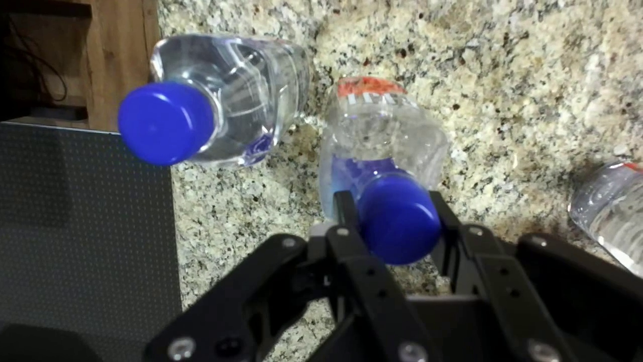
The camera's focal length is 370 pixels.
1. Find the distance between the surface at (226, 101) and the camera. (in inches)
6.1 in
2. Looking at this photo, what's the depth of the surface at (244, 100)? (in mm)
163 mm
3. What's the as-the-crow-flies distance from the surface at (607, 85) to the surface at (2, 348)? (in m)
2.386 m
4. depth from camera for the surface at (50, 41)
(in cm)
118.8 cm
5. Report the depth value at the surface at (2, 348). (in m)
1.716 m
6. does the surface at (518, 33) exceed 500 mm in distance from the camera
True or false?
False
